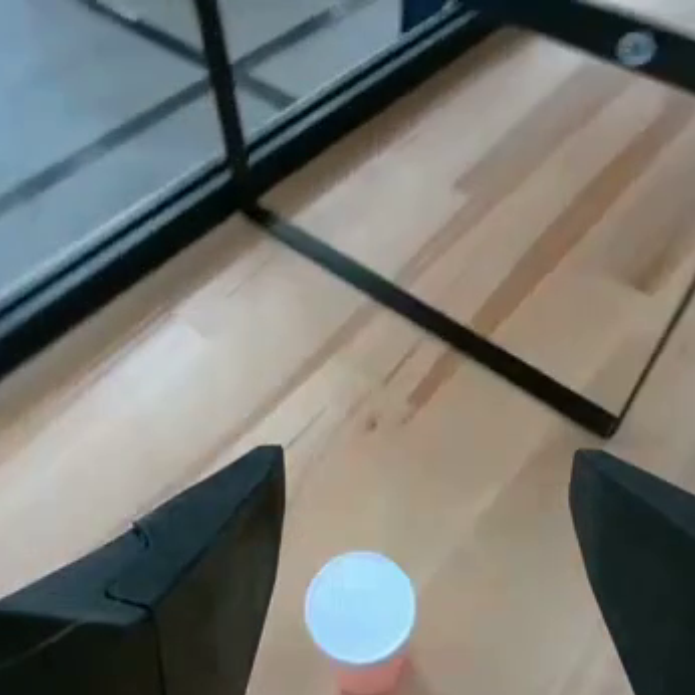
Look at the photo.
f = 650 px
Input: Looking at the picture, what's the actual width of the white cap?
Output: 2.5 centimetres
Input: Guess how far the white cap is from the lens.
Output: 14.8 centimetres
